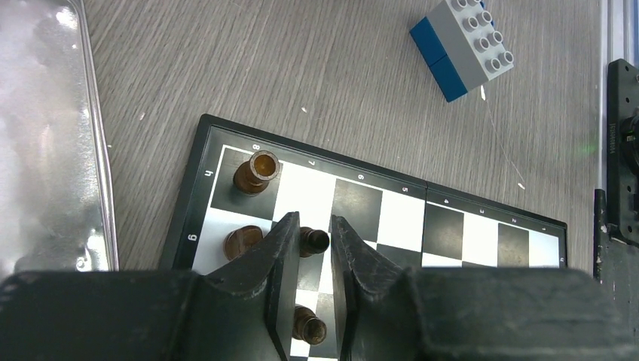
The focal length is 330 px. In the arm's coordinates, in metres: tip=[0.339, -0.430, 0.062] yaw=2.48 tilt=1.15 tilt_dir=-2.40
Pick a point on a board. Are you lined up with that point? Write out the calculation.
Board: pixel (452, 226)
Going straight down, the gripper lands at: (288, 229)
Error right in the picture: about 0.108 m
Error up in the picture: about 0.005 m
Picture right, in the arm's axes = (cos(yaw), sin(yaw)) = (cos(2.48), sin(2.48)) = (-0.789, 0.614)
Picture up, in the arm's axes = (-sin(yaw), cos(yaw)) = (-0.614, -0.789)
Move = error right * picture right + error up * picture up = 0.108 * (-0.789, 0.614) + 0.005 * (-0.614, -0.789) = (-0.088, 0.062) m
Goal = tip + move = (0.339, -0.430) + (-0.088, 0.062) = (0.251, -0.368) m
Length of the move = sqrt((-0.088)^2 + 0.062^2) = 0.108 m
Lined up (within 0.02 m)? 0.108 >= 0.02, so no
